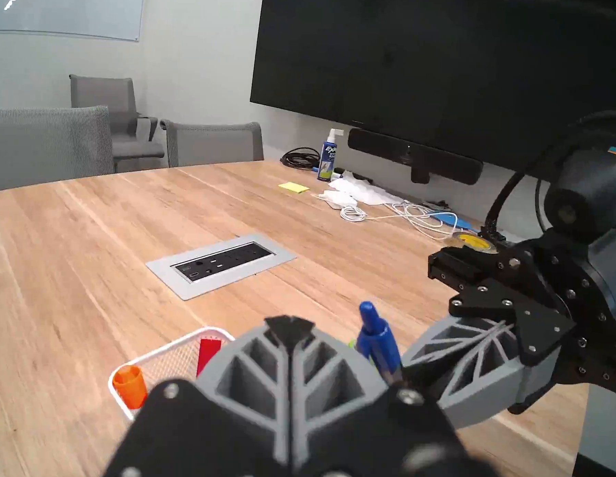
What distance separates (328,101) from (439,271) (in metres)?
1.147

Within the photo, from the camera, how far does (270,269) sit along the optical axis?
0.580 metres

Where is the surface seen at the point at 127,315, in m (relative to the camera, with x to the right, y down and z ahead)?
(-0.231, 0.100, 0.407)

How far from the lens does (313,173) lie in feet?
4.367

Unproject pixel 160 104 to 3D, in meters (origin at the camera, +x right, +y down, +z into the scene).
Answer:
(-1.019, -0.933, 2.188)

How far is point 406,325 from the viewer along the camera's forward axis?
509 mm

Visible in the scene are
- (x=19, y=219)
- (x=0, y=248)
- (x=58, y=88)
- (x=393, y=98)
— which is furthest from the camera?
(x=58, y=88)

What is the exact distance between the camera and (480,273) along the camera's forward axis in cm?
19.4

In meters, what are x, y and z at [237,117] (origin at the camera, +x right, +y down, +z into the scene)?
(-0.370, -0.651, 1.738)

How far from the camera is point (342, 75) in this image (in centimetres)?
117.3

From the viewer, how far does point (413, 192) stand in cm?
124.1

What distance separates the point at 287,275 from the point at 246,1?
62.19 inches

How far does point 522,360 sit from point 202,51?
2.127m

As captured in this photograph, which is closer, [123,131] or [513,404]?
[513,404]

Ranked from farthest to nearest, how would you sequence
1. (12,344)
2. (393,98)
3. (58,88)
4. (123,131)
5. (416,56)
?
(123,131) → (58,88) → (393,98) → (416,56) → (12,344)

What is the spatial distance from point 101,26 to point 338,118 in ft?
6.468

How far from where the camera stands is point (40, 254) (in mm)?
479

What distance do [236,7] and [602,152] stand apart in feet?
6.199

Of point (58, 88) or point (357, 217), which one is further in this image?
point (58, 88)

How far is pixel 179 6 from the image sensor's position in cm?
184.5

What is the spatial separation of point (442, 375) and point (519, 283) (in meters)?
0.065

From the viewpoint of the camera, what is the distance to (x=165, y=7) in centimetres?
193.4

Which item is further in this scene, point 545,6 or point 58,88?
point 58,88
